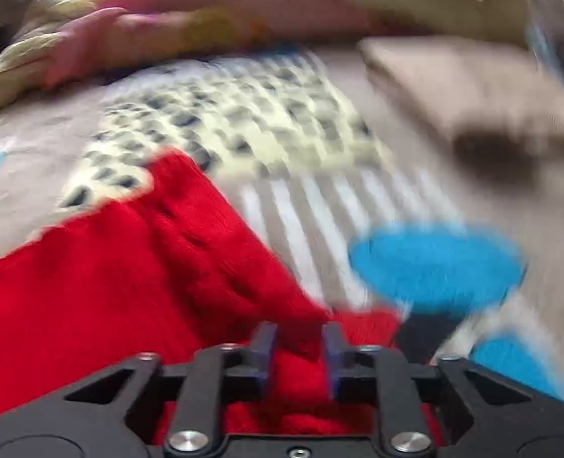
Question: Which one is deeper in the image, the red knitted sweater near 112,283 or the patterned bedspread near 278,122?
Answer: the patterned bedspread

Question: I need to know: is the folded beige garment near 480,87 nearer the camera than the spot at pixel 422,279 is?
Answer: no

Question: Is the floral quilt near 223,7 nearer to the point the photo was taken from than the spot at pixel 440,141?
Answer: no

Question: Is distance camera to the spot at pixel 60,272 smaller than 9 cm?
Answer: no

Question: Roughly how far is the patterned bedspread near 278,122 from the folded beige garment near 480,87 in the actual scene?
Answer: about 21.9 cm

